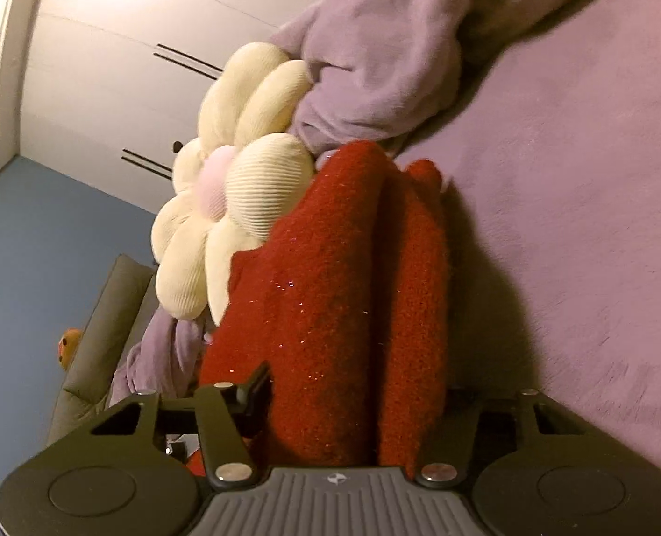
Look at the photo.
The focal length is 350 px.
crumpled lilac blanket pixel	(378, 66)
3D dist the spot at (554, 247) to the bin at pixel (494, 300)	Not in view.
